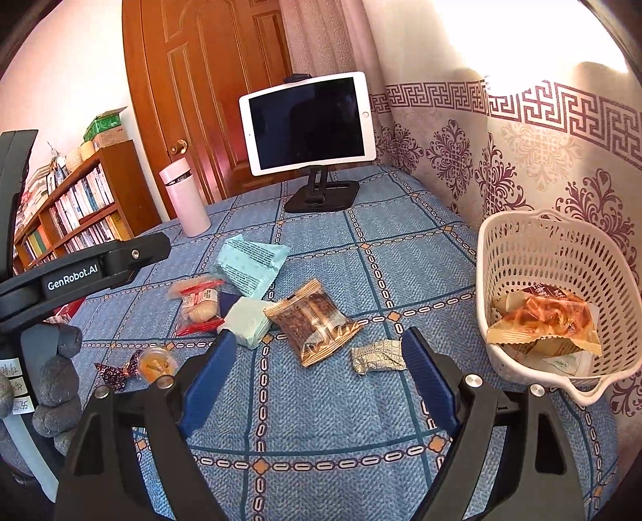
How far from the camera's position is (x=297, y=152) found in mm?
415

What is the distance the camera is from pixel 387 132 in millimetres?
509

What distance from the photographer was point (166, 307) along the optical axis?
0.304 m

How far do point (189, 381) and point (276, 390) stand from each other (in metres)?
0.135

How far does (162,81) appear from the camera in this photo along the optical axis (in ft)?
2.315

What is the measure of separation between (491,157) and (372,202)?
0.247 m

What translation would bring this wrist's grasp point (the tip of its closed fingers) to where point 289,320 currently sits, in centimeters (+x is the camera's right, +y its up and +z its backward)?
(-2.9, -1.6, -9.8)

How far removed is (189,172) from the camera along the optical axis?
16.78 inches

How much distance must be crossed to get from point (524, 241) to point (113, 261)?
12.14 inches

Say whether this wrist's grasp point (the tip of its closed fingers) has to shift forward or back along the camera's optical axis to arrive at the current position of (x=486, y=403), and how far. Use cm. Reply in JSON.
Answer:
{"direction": "back", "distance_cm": 7.5}

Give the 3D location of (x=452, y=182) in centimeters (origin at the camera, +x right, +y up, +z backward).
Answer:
(25.0, 15.3, -39.7)

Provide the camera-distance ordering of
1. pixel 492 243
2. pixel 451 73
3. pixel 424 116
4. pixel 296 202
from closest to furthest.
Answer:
pixel 492 243
pixel 451 73
pixel 424 116
pixel 296 202

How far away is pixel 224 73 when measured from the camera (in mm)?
738

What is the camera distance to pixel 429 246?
301mm

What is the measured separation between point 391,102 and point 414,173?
16.3cm

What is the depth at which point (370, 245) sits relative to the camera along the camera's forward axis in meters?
0.331

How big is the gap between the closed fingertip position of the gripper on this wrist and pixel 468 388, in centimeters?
8.2

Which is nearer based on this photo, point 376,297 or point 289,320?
point 289,320

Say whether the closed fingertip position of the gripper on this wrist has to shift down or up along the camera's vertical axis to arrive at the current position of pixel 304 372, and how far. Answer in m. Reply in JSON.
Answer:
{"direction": "down", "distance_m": 0.056}

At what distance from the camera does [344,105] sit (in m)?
0.358

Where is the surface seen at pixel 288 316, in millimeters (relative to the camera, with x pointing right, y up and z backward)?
(-30, -50, -231)

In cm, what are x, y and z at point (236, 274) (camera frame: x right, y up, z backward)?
(-10.4, -1.2, -29.6)

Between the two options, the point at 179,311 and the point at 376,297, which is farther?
the point at 179,311

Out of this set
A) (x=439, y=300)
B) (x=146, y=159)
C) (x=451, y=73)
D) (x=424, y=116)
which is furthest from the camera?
(x=146, y=159)

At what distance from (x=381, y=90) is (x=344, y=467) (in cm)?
61.3

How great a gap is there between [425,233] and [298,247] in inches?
7.29

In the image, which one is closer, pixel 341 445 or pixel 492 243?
pixel 341 445
